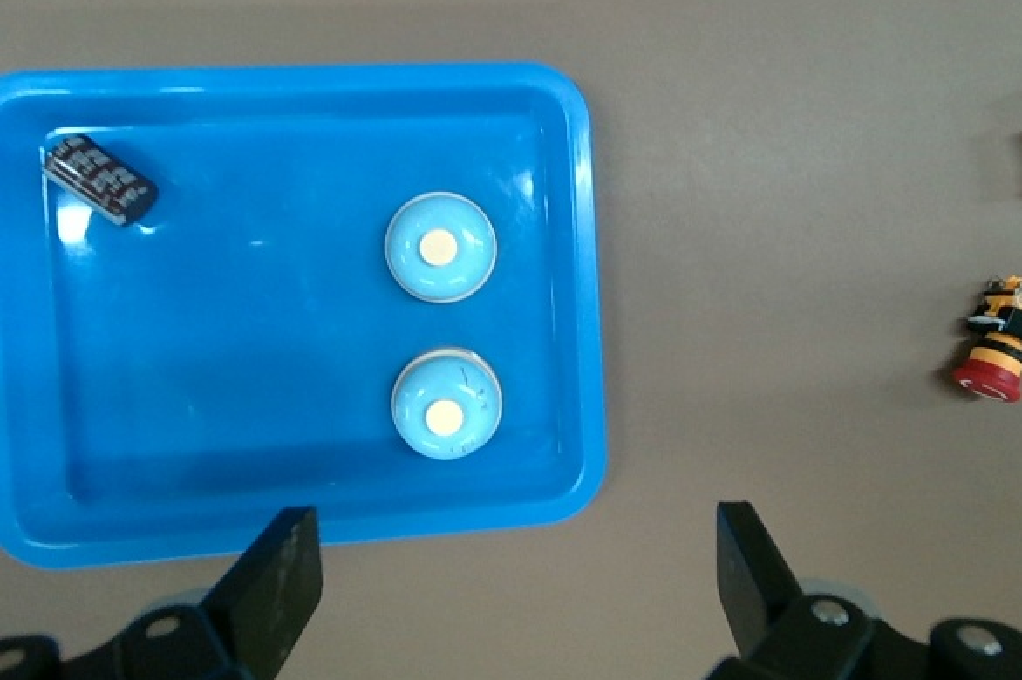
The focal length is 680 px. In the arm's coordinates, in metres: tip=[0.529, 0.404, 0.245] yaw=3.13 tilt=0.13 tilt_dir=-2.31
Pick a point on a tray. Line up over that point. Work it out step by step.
Tray: pixel (203, 356)
Where the gripper would land: (504, 364)
Gap right in the picture ≈ -0.174 m
Gap up in the picture ≈ 0.009 m
Picture right, in the arm's axes = (cos(yaw), sin(yaw)) = (cos(3.13), sin(3.13)) = (-1.000, 0.012)
Picture up, in the arm's axes = (-sin(yaw), cos(yaw)) = (-0.012, -1.000)
Move = gap right × picture right + gap up × picture up = -0.174 × (-1.000, 0.012) + 0.009 × (-0.012, -1.000) = (0.174, -0.011) m
Target = tip + move = (0.529, 0.404) + (0.174, -0.011) = (0.703, 0.393) m
Length of the move = √(0.174² + (-0.011)²) = 0.174 m
Lined up before moving (within 0.02 m)? 0.174 ≥ 0.02, so no
